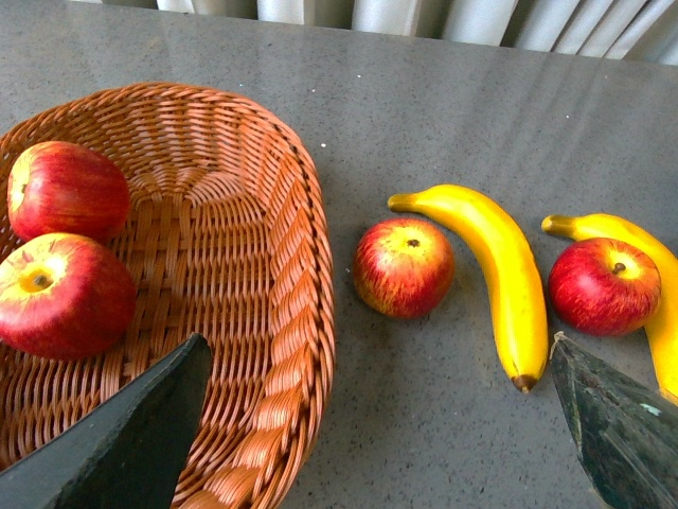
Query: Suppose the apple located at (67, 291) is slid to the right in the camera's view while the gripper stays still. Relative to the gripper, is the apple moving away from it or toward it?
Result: toward it
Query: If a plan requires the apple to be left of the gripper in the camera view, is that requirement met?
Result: yes
